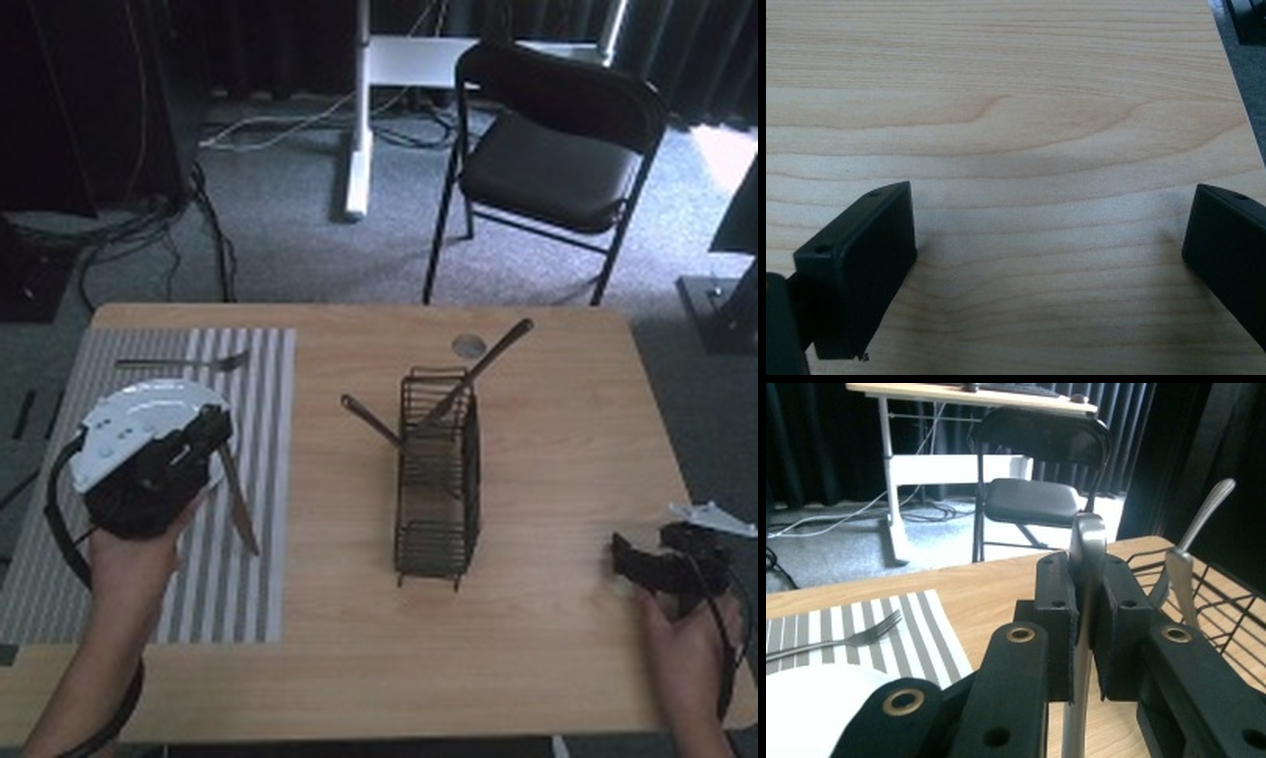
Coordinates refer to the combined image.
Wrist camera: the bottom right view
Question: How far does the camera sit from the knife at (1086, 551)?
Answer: Approx. 8.5 cm

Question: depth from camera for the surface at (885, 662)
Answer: Approx. 38.1 cm

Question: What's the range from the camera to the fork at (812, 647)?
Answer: Approx. 38.5 cm

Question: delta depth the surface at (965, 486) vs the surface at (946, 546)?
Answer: Approx. 42.1 cm

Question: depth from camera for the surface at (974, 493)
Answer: Approx. 225.4 cm

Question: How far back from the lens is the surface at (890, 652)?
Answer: Approx. 39.2 cm

